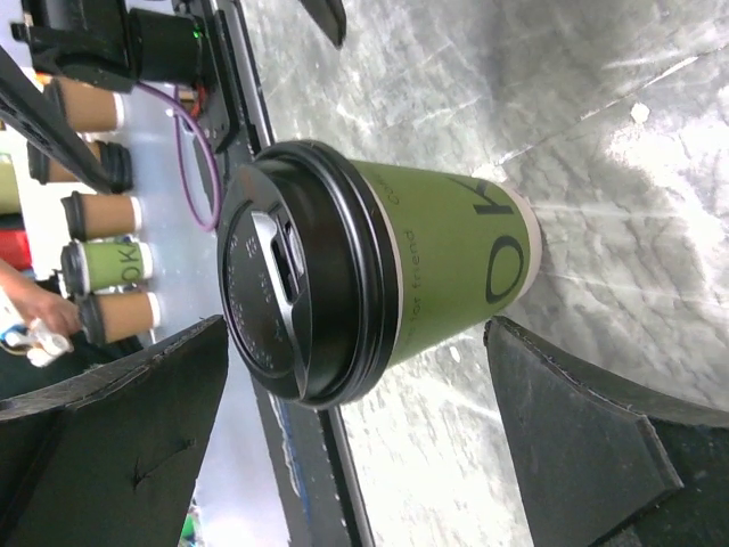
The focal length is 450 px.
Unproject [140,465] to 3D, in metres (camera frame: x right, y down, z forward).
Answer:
(-0.049, 0.041, 0.094)

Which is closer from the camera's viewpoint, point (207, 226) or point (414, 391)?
point (414, 391)

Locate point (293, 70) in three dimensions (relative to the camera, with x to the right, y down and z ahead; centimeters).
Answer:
(-6.0, -15.1, 33.4)

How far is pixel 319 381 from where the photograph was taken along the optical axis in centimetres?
12.8

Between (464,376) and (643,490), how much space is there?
18.2 centimetres

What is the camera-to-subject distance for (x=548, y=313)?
0.652ft

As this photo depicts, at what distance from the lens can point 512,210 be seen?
18.3 cm

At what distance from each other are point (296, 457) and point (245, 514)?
20.7cm

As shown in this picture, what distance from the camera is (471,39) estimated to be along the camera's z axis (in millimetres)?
210

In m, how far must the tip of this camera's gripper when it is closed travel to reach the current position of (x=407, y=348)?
0.020

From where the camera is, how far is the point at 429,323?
0.462ft

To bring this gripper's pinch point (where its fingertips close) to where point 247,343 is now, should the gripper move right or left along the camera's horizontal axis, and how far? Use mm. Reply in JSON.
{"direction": "left", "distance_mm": 39}

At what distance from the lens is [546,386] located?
3.92 inches

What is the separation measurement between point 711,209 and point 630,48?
0.209ft

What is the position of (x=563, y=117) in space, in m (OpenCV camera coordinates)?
(0.078, -0.062, 0.182)

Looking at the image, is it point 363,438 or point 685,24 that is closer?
point 685,24

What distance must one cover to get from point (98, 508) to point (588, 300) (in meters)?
0.176

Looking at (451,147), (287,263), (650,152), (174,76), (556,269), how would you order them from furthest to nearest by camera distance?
(174,76) > (451,147) > (556,269) > (650,152) > (287,263)

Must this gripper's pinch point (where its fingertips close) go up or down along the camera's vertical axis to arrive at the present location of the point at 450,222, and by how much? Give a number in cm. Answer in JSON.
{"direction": "up", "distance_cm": 3.4}

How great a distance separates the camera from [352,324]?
0.121m

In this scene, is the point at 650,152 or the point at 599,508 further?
the point at 650,152

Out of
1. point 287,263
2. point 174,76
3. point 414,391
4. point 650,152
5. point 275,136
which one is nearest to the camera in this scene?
point 287,263

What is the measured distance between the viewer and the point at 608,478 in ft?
0.239

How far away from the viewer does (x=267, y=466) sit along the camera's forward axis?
1.542ft

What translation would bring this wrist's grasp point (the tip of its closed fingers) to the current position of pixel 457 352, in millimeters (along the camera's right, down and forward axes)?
(51, 26, 95)

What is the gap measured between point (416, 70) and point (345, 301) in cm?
17.0

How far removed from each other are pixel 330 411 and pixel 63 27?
36.4 centimetres
